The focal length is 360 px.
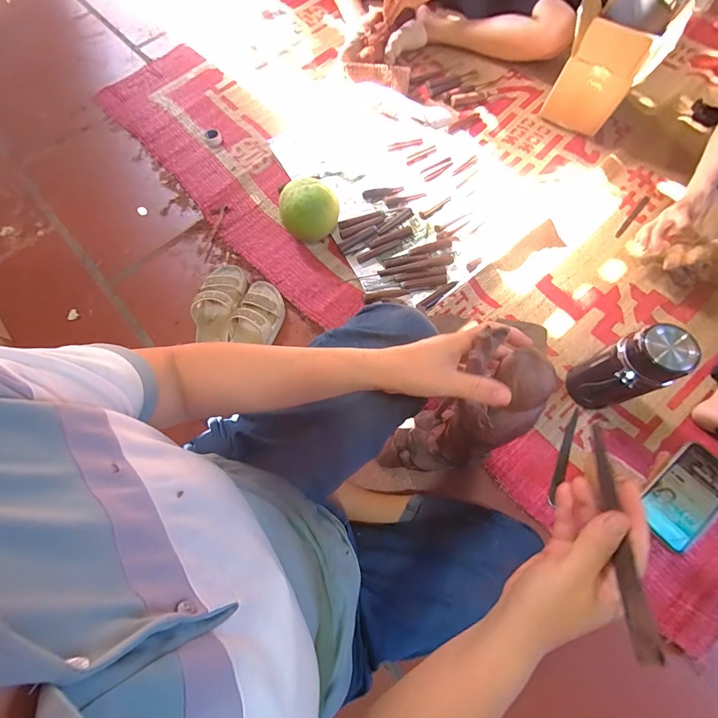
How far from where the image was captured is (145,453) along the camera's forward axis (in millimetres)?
242

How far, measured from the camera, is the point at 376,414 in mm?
436

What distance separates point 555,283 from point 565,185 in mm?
295

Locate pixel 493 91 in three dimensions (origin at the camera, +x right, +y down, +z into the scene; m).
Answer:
(0.378, -0.754, 1.020)

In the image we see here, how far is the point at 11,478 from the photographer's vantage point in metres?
0.171

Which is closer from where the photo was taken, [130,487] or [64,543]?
[64,543]

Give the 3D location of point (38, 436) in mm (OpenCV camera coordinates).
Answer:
(-175, 42, 191)

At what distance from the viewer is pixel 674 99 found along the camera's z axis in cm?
99.9

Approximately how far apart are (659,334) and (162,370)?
67.8cm

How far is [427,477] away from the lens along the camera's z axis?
0.677 metres

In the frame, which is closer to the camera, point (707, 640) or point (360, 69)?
point (707, 640)

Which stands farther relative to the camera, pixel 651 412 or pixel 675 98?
pixel 675 98

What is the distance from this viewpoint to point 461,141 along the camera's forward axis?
954 mm

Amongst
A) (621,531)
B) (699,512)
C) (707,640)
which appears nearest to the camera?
(621,531)

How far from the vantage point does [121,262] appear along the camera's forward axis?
2.815ft

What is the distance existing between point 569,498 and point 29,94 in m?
1.630

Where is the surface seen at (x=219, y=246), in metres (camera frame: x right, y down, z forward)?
(-0.342, -0.276, 0.870)

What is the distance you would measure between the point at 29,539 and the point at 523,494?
69.6 cm

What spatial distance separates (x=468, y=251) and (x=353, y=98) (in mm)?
540

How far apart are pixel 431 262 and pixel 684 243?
1.673ft

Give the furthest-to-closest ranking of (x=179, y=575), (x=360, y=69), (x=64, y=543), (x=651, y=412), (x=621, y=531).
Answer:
(x=360, y=69) → (x=651, y=412) → (x=621, y=531) → (x=179, y=575) → (x=64, y=543)

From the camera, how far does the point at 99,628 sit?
16.0cm

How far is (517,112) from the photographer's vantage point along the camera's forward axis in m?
0.996
